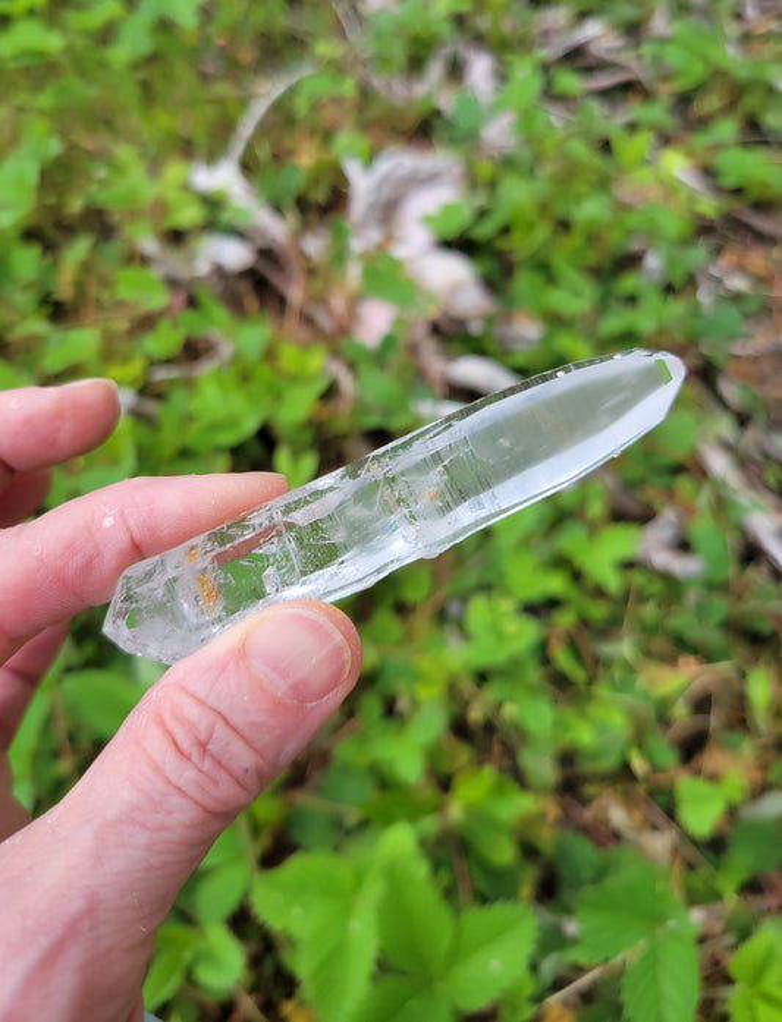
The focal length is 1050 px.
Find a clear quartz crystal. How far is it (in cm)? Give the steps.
Pixel: (395, 500)
Endpoints: (109, 637), (681, 368)
Size in pixels = √((681 − 109)² + (637 − 368)²) = 632 px
Real size ≈ 9.6 cm
Distance from the camera = focal length × real size ÷ size in pixels = 1050 × 9.6 ÷ 632 = 15.9 cm
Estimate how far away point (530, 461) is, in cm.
15.3
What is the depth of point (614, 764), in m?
0.230
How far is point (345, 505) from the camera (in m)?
0.161
